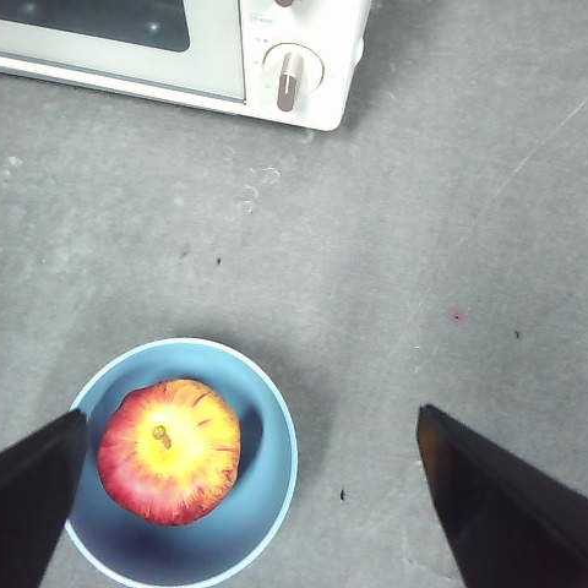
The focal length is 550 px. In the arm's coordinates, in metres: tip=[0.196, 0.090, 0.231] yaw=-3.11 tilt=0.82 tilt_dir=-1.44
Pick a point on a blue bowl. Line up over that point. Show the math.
Blue bowl: pixel (273, 484)
Going straight down, the gripper lands at: (282, 494)
Gap right in the picture ~ -0.005 m
Gap up in the picture ~ 0.006 m
Picture right, in the arm's axes = (cos(yaw), sin(yaw)) = (cos(-3.11), sin(-3.11)) = (-1.000, -0.032)
Picture up, in the arm's axes = (-sin(yaw), cos(yaw)) = (0.032, -1.000)
Move = gap right * picture right + gap up * picture up = -0.005 * (-1.000, -0.032) + 0.006 * (0.032, -1.000) = (0.005, -0.006) m
New position = tip + move = (0.196, 0.090) + (0.005, -0.006) = (0.201, 0.084) m
Length of the move = sqrt(0.005**2 + (-0.006)**2) = 0.008 m
Lined up to begin with (within 0.02 m)? 0.008 < 0.02, so yes
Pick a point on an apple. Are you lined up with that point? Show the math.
Apple: pixel (170, 450)
Going straight down, the gripper lands at: (282, 494)
Gap right in the picture ~ -0.053 m
Gap up in the picture ~ 0.019 m
Picture right, in the arm's axes = (cos(yaw), sin(yaw)) = (cos(-3.11), sin(-3.11)) = (-1.000, -0.032)
Picture up, in the arm's axes = (-sin(yaw), cos(yaw)) = (0.032, -1.000)
Move = gap right * picture right + gap up * picture up = -0.053 * (-1.000, -0.032) + 0.019 * (0.032, -1.000) = (0.054, -0.017) m
New position = tip + move = (0.196, 0.090) + (0.054, -0.017) = (0.250, 0.073) m
Length of the move = sqrt(0.054**2 + (-0.017)**2) = 0.057 m
Lined up (within 0.02 m)? 0.057 >= 0.02, so no
